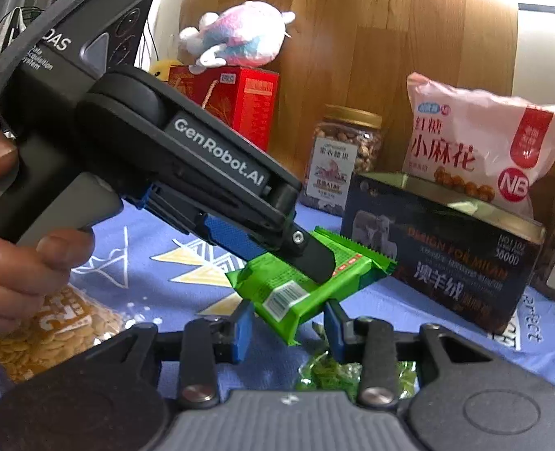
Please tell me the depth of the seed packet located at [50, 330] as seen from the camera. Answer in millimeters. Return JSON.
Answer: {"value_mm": 139}
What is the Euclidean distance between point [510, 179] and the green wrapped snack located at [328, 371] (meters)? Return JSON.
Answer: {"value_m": 0.320}
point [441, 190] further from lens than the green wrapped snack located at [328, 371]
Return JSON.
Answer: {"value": true}
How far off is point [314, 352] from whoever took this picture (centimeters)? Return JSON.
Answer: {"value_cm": 17.1}
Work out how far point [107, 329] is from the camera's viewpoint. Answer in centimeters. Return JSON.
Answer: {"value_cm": 15.6}
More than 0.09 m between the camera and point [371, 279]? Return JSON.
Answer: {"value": true}
